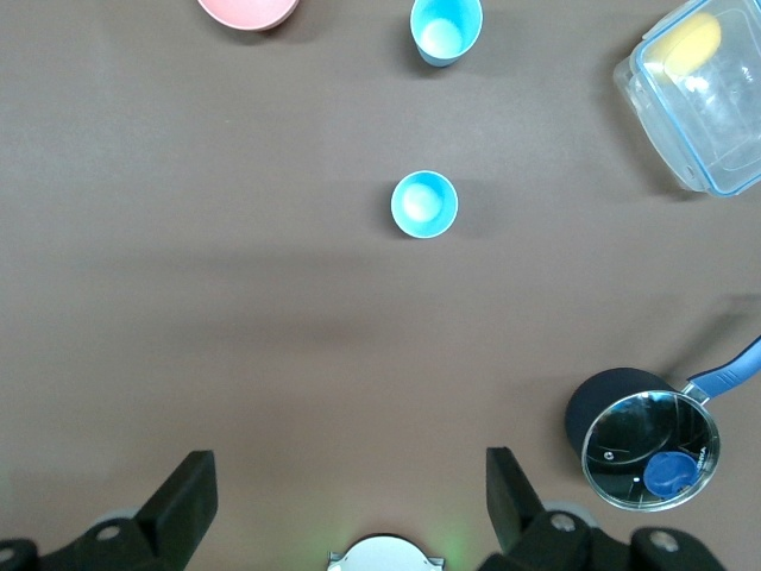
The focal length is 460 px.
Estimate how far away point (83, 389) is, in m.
0.70
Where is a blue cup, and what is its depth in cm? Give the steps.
Location: (445, 26)
Edges: (413, 33), (478, 33)
Size in pixels = 478 - 413 = 65 px
Actual size: about 7.7 cm
Depth = focal length * actual size / size in pixels = 460 * 7.7 / 65 = 54.5 cm
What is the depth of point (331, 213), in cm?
62.4
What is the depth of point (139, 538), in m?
0.10
